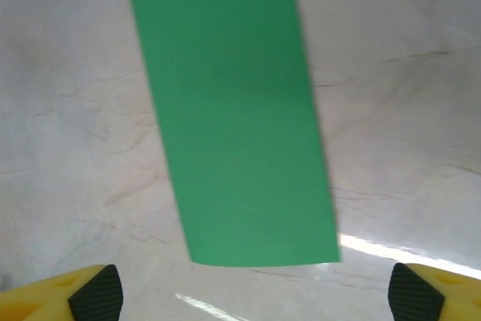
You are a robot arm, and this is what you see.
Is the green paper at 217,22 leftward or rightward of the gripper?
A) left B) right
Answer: A
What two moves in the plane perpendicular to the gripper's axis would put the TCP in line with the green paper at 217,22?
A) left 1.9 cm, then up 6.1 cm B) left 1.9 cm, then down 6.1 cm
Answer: A
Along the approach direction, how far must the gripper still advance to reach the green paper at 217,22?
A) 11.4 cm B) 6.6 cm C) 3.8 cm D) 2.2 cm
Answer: A
